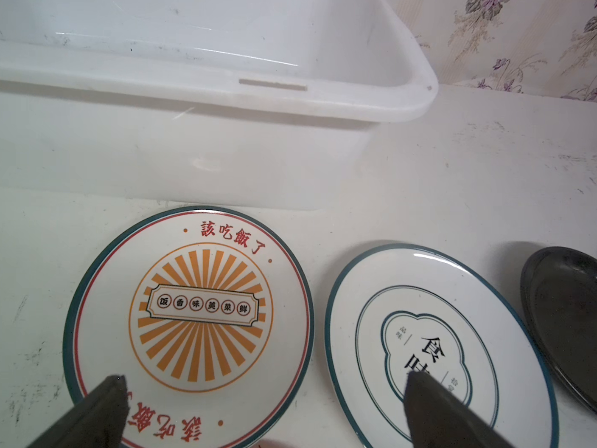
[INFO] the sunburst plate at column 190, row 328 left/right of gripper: left
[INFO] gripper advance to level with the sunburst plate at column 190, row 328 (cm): 10
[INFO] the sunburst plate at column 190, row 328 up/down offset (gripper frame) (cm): 7 down
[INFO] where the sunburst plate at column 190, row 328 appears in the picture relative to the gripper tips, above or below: above
